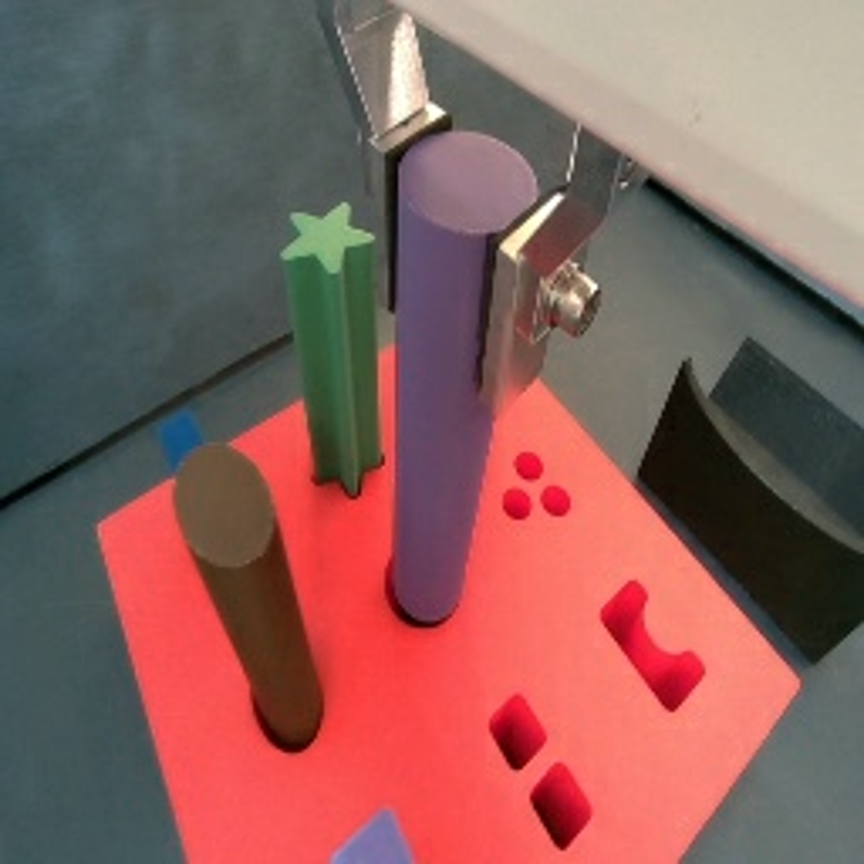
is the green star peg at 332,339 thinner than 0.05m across Yes
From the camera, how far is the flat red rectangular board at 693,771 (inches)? ~8.0in
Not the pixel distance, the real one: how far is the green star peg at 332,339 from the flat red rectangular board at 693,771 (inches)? ~7.5in
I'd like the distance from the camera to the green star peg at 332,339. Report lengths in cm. ~21.0cm
